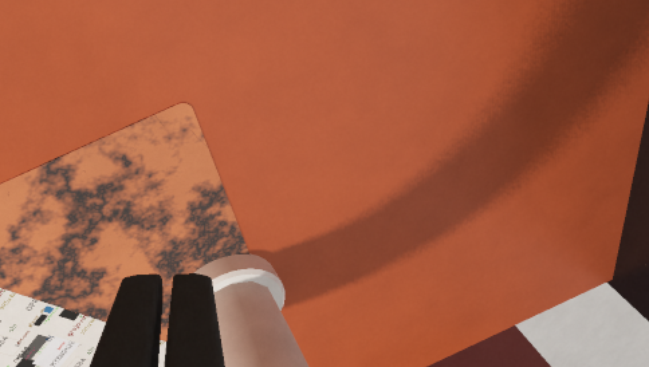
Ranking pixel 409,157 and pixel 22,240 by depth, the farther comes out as pixel 409,157.
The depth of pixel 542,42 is 584 millimetres.
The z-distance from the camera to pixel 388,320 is 719 millimetres.
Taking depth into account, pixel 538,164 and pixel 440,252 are 117 millimetres apart.
